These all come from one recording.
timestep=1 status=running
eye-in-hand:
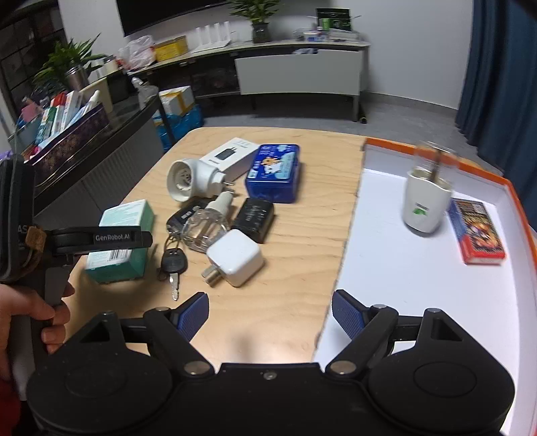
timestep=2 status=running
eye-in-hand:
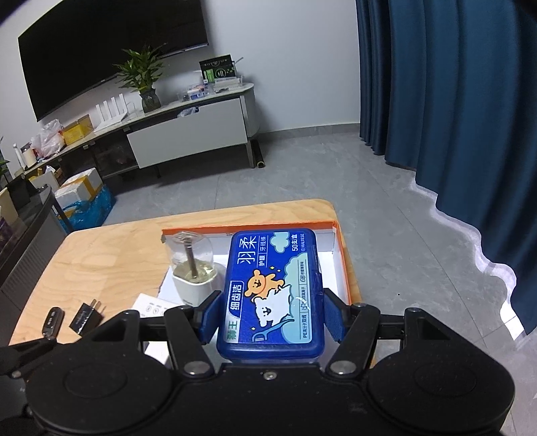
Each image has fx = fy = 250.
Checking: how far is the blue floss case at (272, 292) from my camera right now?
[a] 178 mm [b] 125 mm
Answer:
[b] 125 mm
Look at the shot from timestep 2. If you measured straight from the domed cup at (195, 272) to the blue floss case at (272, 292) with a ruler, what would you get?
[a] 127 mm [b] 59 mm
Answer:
[a] 127 mm
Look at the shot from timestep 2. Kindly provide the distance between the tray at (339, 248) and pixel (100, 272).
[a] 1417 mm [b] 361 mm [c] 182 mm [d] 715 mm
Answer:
[b] 361 mm
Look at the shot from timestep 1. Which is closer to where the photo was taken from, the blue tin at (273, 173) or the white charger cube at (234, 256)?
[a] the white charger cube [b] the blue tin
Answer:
[a] the white charger cube
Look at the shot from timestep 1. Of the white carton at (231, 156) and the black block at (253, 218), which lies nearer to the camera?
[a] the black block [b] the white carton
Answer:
[a] the black block
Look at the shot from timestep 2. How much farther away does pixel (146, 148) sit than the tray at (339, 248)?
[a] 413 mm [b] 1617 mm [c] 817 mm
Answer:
[c] 817 mm
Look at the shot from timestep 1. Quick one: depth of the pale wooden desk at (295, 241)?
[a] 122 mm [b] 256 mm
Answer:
[b] 256 mm
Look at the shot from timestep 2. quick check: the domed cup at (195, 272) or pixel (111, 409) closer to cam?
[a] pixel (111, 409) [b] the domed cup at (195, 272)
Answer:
[a] pixel (111, 409)
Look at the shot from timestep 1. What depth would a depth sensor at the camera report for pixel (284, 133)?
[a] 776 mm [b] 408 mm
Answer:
[b] 408 mm
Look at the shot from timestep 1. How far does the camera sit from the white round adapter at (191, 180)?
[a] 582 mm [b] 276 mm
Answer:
[b] 276 mm
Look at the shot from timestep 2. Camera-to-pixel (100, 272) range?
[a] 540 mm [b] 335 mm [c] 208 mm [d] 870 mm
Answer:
[b] 335 mm
